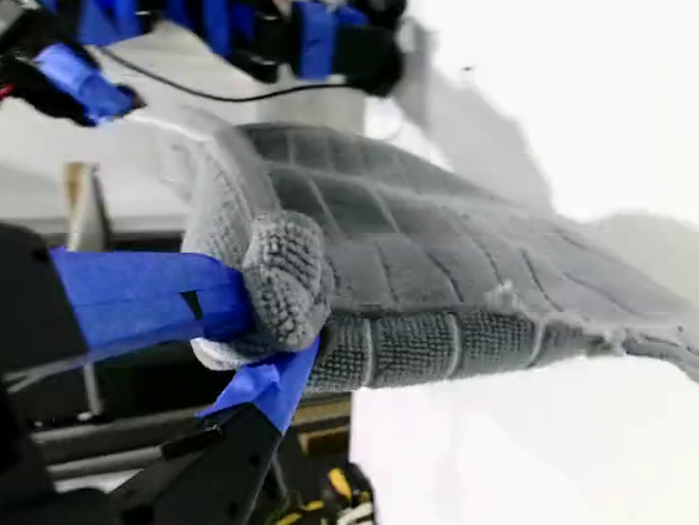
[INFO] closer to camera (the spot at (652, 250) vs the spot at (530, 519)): spot at (652, 250)
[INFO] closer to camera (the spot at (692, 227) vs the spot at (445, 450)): spot at (692, 227)
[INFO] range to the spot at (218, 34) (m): 0.459
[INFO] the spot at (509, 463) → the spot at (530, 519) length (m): 0.043
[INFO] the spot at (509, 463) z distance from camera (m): 0.449
